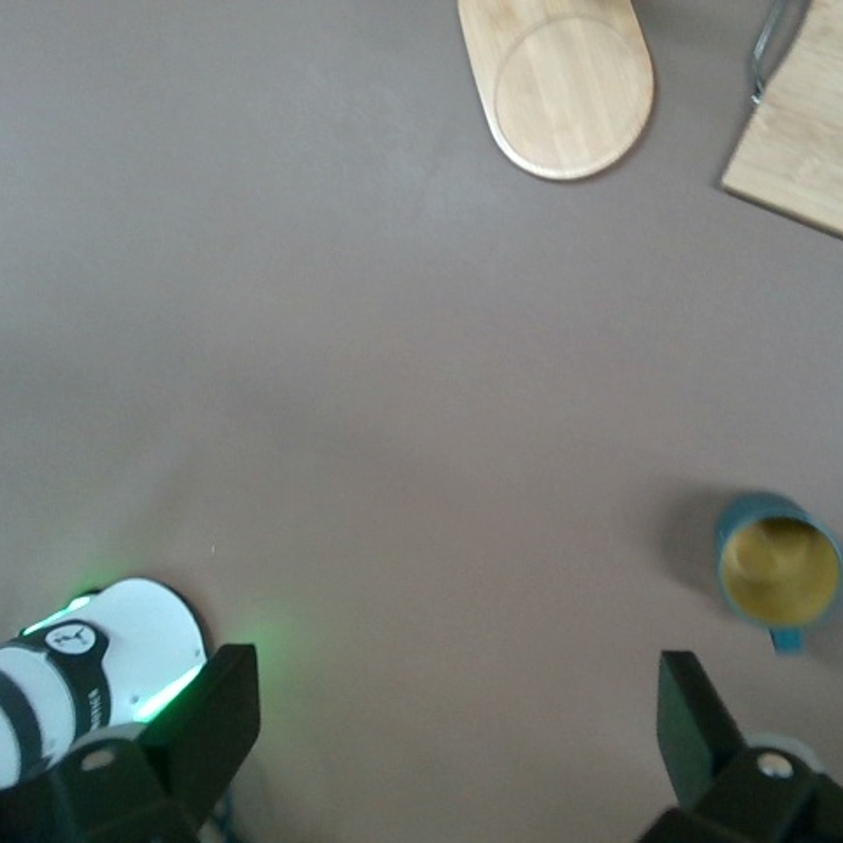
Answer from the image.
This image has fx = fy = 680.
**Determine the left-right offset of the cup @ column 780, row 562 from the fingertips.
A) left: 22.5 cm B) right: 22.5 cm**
B

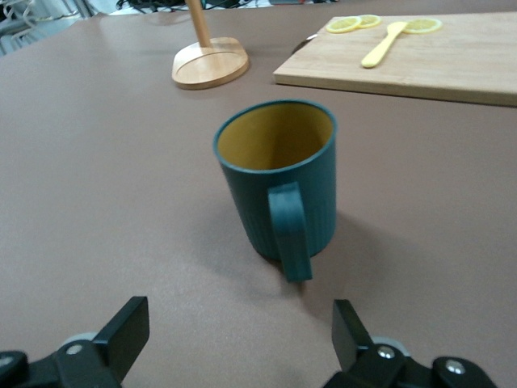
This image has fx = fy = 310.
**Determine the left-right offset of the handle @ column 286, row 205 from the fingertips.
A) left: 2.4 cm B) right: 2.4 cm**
B

